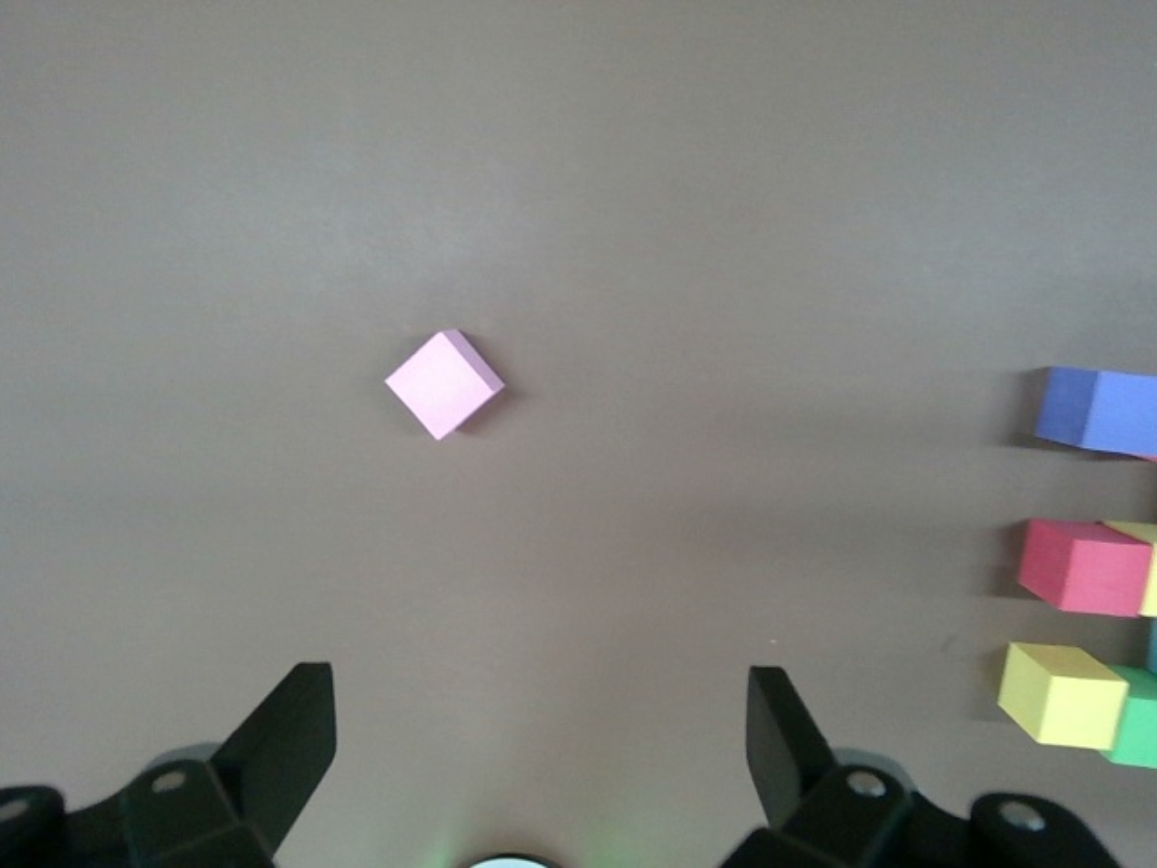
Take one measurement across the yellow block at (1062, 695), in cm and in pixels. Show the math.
Physical size: about 8.6 cm
Edges: (1053, 743), (1072, 648)
Apparent size = sqrt((1072 - 1053)^2 + (743 - 648)^2) = 97 px
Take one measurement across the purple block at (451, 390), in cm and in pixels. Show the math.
Physical size: about 6.4 cm
Edges: (417, 350), (471, 413)
Apparent size = sqrt((471 - 417)^2 + (413 - 350)^2) = 83 px
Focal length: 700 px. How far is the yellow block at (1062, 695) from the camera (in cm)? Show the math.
Distance from the camera = focal length * physical size / apparent size = 700 * 8.6 / 97 = 62.1 cm
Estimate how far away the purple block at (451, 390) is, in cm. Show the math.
Distance from the camera = focal length * physical size / apparent size = 700 * 6.4 / 83 = 54.0 cm
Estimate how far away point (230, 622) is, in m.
0.652
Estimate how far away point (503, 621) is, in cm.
64.0
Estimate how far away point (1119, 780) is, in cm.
64.5
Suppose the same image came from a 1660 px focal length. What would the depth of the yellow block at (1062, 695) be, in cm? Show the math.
Distance from the camera = focal length * physical size / apparent size = 1660 * 8.6 / 97 = 147.2 cm
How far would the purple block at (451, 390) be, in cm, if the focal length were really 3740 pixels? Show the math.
Distance from the camera = focal length * physical size / apparent size = 3740 * 6.4 / 83 = 288.4 cm
